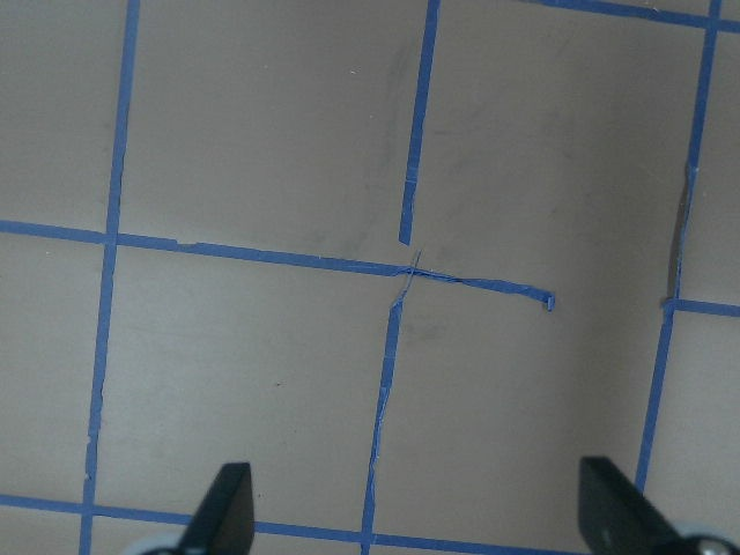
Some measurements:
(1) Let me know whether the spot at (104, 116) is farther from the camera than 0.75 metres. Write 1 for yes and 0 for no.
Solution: 0
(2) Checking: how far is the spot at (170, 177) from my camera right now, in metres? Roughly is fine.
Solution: 0.45 metres
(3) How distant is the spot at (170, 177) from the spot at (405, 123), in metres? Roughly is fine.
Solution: 0.20 metres
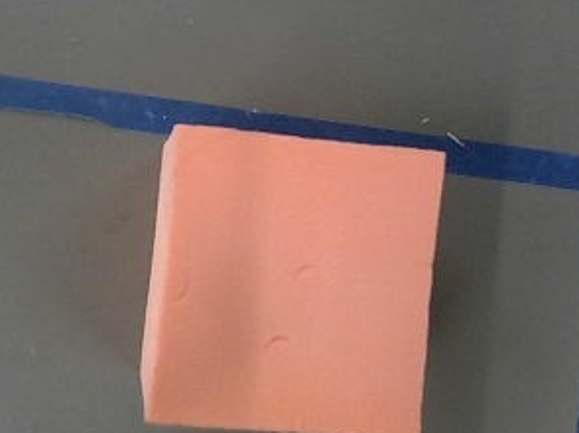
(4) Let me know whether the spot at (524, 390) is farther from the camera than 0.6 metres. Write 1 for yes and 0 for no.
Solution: 0
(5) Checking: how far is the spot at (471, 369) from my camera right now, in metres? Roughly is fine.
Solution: 0.26 metres
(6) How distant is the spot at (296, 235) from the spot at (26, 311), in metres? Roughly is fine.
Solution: 0.08 metres
